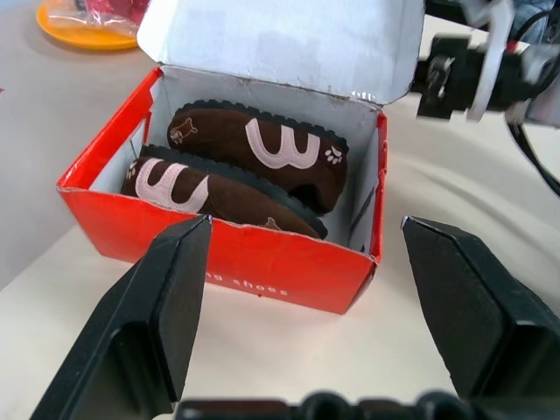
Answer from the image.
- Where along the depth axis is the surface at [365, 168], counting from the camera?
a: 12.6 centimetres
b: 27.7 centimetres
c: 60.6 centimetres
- b
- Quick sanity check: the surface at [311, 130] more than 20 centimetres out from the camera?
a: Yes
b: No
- a
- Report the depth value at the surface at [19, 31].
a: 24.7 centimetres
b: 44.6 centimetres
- b
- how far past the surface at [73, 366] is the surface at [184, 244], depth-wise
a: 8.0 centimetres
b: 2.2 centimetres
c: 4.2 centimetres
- b
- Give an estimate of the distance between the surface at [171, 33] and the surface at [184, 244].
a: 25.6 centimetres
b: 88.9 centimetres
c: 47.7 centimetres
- a
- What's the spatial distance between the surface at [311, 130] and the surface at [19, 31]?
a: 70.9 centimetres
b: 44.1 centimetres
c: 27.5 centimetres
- b
